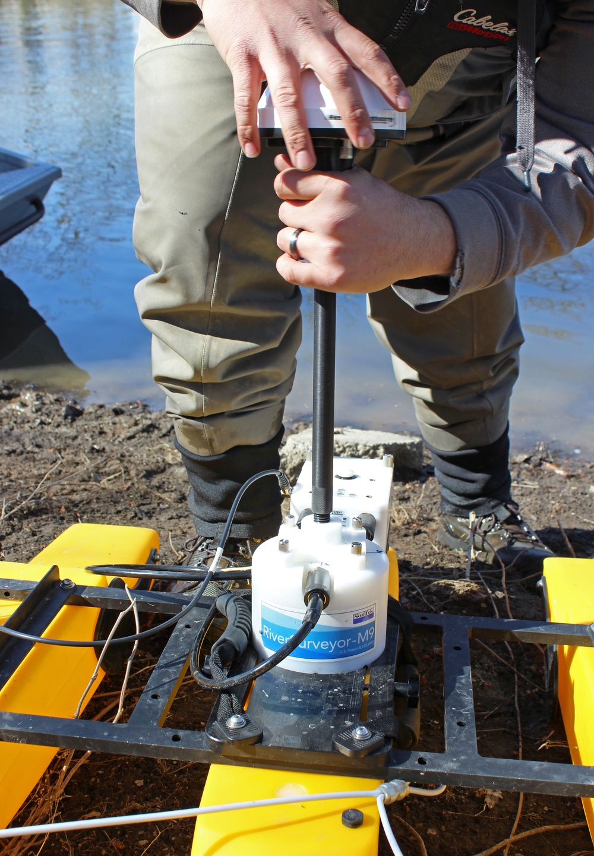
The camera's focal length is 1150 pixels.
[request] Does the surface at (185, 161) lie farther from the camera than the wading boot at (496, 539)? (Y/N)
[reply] N.
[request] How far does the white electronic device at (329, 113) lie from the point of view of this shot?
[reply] 117 cm.
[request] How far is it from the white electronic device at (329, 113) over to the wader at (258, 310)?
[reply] 41 cm.
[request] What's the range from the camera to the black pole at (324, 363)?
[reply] 130 cm.
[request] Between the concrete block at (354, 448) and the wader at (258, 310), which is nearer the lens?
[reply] The wader.
